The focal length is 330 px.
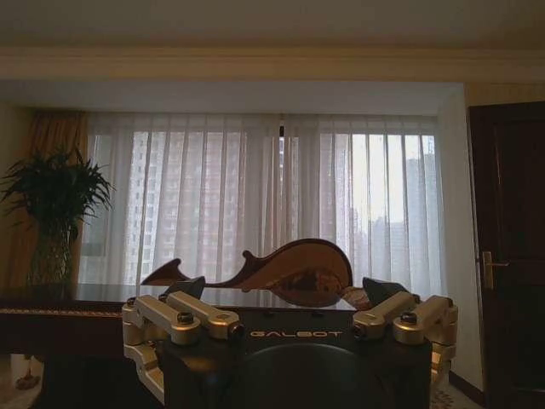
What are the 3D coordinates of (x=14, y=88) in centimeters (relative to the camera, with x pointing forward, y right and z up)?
(279.2, -215.2, 99.9)

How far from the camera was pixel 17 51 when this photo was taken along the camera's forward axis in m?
2.612

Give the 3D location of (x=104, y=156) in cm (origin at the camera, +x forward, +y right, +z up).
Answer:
(343.9, -170.5, 51.8)

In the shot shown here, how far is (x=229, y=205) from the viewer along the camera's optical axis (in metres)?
3.319

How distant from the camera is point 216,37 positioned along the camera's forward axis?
243.1 centimetres

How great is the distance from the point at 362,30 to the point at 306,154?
1329mm

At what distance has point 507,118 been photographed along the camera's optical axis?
226.1 cm

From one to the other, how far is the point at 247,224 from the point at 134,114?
166.5 centimetres

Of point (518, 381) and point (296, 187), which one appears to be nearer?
point (518, 381)

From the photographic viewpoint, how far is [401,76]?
97.02 inches

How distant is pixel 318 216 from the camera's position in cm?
330.7

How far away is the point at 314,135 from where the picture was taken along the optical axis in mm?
3427

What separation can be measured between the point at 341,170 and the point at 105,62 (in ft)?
7.514

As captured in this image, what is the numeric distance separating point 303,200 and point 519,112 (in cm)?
183.3

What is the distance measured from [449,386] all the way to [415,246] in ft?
4.048

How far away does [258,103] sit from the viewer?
2993 millimetres

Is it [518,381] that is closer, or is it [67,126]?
[518,381]

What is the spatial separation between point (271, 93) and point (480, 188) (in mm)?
1716

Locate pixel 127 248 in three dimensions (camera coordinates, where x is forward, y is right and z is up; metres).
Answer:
(3.285, -1.398, -0.416)

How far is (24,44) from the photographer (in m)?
2.583

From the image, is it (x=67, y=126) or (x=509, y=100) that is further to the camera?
(x=67, y=126)
